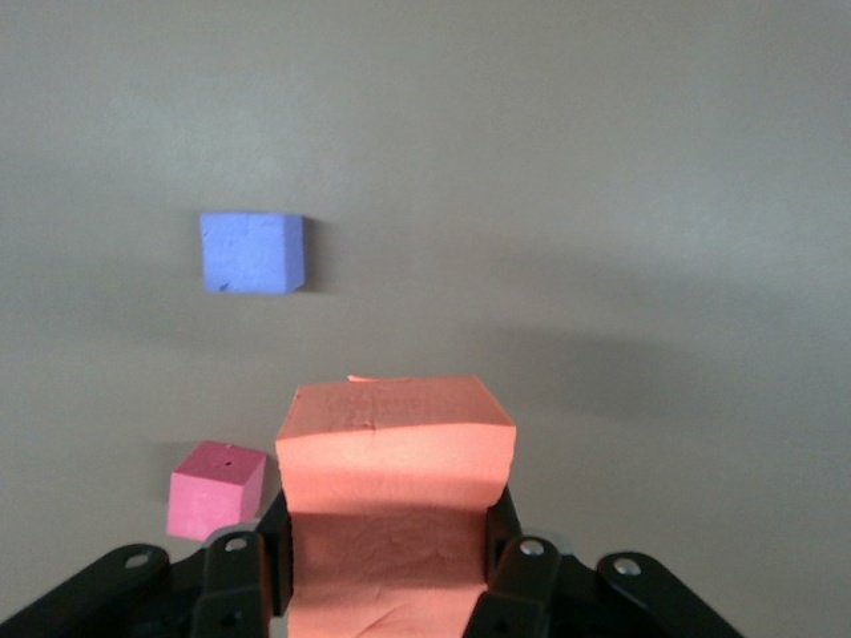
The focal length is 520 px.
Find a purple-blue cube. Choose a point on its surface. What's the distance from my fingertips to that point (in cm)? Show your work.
Where the fingertips would meet: pixel (397, 519), depth ≈ 16.4 cm
Purple-blue cube: pixel (251, 251), depth ≈ 37.9 cm
Ahead = object depth - fingertip depth = 37.9 - 16.4 = 21.5 cm
Right of the fingertips ≈ -12.1 cm
Down from the fingertips ≈ -11.6 cm
Total distance = √(ahead² + right² + down²) = √(21.5² + (-12.1)² + (-11.6)²) = 27.3 cm
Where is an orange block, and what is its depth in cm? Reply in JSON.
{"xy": [392, 512], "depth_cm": 13.4}
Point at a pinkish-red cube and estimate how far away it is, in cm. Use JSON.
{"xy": [214, 489], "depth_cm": 42.3}
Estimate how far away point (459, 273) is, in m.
0.439
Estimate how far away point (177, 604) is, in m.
0.104
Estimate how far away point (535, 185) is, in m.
0.423
